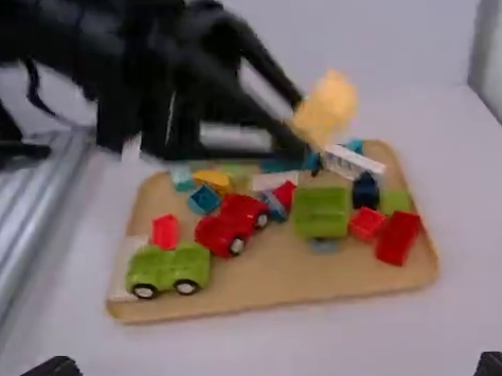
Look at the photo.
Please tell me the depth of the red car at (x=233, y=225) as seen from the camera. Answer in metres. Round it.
I'd say 0.51 m.
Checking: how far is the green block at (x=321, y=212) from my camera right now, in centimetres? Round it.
I'd say 49 cm.
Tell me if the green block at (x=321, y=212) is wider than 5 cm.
yes
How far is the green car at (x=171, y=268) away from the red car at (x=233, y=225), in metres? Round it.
I get 0.09 m.
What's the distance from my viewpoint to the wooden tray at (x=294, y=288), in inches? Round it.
About 18 in from the camera.
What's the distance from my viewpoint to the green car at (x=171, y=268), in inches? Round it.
It's about 19 in away.
